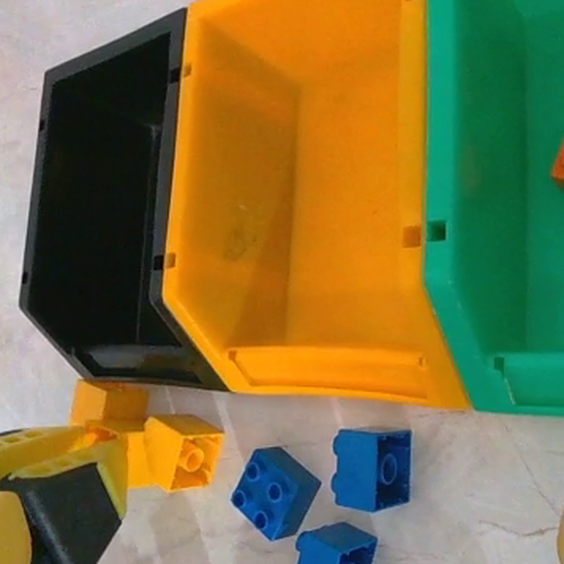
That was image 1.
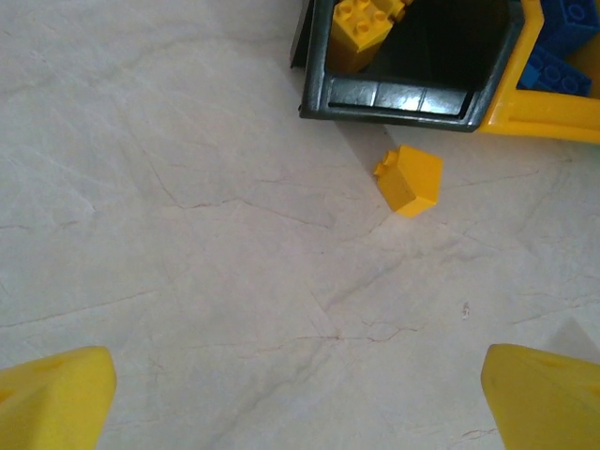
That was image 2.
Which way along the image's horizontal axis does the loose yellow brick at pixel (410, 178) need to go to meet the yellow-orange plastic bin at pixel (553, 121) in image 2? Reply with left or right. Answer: Right
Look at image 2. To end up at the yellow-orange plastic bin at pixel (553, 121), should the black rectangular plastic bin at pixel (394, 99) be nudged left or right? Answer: Right
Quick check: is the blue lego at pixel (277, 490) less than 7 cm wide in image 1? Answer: Yes
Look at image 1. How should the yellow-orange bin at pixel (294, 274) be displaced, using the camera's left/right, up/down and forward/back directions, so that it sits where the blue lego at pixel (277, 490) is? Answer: 0.9 cm to the left / 10.3 cm down / 3.0 cm back
